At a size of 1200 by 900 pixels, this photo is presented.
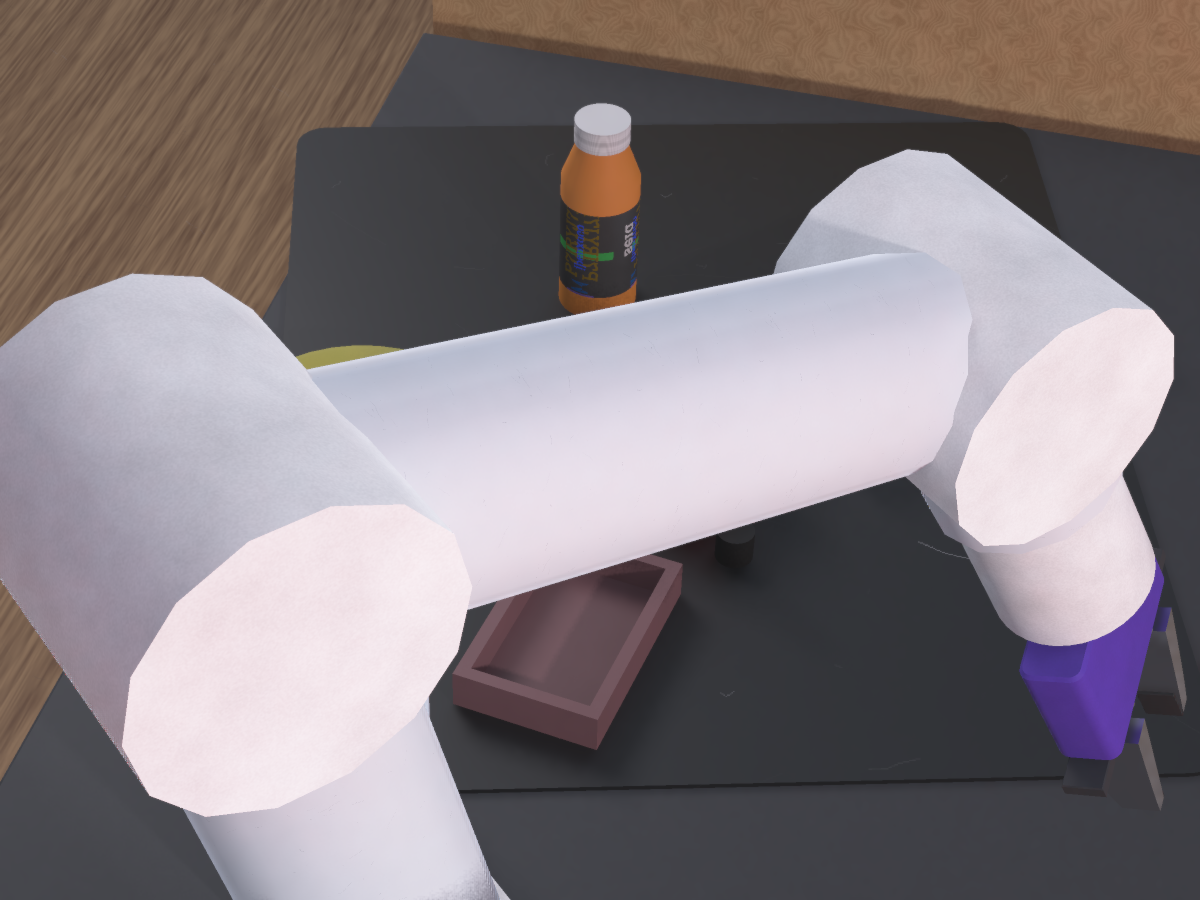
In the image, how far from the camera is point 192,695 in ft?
1.850

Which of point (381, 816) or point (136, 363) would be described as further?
point (381, 816)

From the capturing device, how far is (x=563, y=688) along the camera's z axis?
115.4cm

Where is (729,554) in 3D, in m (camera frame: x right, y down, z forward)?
(0.064, 0.051, 1.216)

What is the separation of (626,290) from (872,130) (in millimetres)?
239

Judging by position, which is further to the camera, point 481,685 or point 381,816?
point 481,685

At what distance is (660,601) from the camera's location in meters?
1.174

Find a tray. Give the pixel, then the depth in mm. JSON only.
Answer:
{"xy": [569, 649], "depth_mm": 1173}

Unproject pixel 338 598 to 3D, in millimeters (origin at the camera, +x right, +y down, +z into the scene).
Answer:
(-61, 35, 574)

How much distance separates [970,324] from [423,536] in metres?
0.254

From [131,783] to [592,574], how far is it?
0.247 metres

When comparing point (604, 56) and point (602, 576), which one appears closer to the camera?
point (602, 576)

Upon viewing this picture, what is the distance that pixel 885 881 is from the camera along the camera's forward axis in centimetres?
108.1

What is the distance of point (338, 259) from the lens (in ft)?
4.594

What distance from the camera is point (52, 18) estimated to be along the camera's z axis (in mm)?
3179

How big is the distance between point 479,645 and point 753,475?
0.465 m

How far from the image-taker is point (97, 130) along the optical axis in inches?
117.85

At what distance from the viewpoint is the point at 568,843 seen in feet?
3.584
